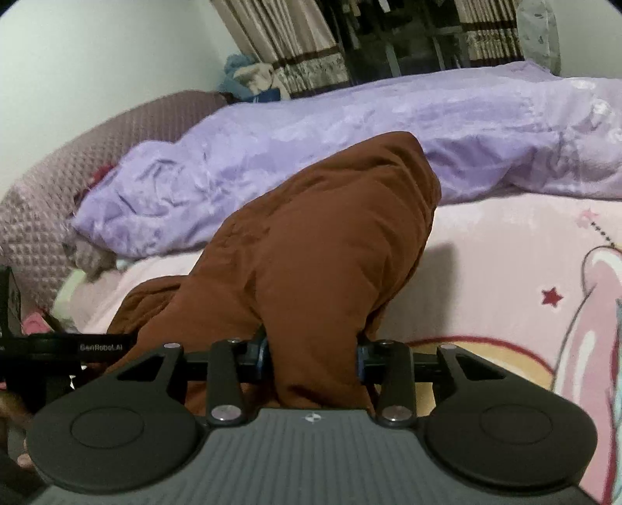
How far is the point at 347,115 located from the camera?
2.230 ft

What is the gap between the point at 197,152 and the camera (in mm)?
1109

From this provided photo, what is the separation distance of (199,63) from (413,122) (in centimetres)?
234.7

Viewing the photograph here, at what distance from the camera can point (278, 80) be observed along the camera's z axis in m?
2.030

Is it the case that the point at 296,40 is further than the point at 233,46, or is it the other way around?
the point at 233,46

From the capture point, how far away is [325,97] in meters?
1.499

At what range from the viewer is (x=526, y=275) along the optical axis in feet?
0.849

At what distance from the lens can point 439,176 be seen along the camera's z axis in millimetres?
417

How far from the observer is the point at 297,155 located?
0.663 m

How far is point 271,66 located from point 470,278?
7.989 ft

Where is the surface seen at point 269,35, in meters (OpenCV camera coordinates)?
(-0.354, -1.845, 1.831)

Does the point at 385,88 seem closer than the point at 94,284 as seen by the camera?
No

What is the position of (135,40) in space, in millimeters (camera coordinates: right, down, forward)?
(-1304, -1617, 1358)

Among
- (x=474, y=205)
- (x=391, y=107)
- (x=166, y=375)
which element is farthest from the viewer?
(x=391, y=107)

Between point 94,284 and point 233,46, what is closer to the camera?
point 94,284

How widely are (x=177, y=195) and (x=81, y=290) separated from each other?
505 millimetres

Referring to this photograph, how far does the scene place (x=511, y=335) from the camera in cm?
22.0

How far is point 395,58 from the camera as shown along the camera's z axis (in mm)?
2654

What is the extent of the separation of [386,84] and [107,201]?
141.7 cm

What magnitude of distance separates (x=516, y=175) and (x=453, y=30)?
3050mm

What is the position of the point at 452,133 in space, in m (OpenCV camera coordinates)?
(0.233, -0.211, 0.412)

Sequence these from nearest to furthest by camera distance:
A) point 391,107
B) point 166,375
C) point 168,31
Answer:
point 166,375 < point 391,107 < point 168,31

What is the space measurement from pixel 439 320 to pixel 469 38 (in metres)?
2.399
